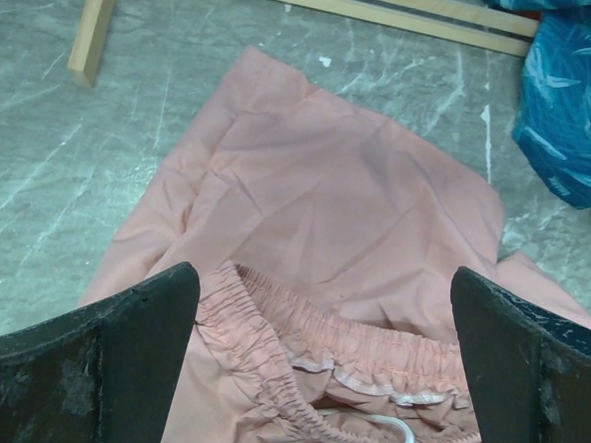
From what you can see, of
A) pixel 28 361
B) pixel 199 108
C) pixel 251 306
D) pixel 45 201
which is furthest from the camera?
pixel 199 108

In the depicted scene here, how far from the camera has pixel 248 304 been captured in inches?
10.67

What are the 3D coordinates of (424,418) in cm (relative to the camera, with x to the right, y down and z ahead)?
(9.4, 14.3, 30.2)

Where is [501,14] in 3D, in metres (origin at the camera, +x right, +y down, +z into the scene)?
(0.213, -0.214, 0.421)

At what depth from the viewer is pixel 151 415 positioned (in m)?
0.12

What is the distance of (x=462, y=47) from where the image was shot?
0.46m

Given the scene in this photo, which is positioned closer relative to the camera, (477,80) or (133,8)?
(133,8)

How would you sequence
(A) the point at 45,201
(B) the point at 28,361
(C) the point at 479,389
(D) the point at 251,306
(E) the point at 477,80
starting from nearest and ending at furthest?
1. (B) the point at 28,361
2. (C) the point at 479,389
3. (D) the point at 251,306
4. (A) the point at 45,201
5. (E) the point at 477,80

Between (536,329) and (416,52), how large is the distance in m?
0.42

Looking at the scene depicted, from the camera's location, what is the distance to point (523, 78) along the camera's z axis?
424mm

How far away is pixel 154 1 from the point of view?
16.27 inches

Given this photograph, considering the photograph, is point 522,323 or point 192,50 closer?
point 522,323

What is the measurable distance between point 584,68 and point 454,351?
323mm

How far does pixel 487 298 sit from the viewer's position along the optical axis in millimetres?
109

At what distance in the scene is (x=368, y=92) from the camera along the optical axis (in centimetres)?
42.3

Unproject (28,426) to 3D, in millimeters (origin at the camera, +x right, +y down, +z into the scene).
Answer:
(-43, 33, 74)

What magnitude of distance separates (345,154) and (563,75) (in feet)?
0.80

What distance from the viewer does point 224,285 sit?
273mm

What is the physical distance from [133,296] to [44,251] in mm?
266

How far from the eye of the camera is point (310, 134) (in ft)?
1.28

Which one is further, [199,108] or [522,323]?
[199,108]

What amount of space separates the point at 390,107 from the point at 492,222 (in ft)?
0.49

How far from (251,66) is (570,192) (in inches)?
13.18
